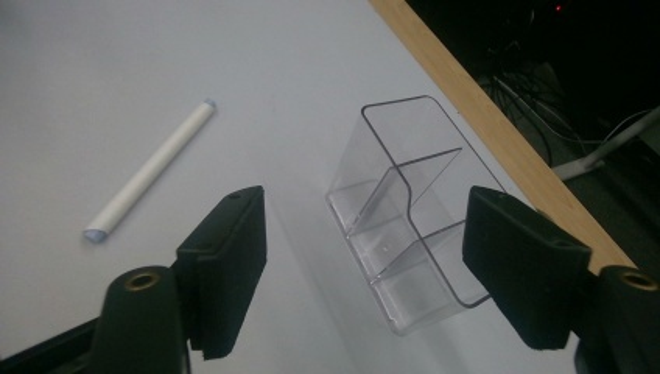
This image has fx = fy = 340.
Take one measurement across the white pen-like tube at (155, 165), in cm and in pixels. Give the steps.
Actual size ≈ 14.5 cm
Opposite edges: (88, 239), (214, 103)
Size in pixels = √((214 - 88)² + (239 - 103)²) = 185 px
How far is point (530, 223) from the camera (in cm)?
7.7
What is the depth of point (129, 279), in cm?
6.4
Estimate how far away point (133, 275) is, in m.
0.065
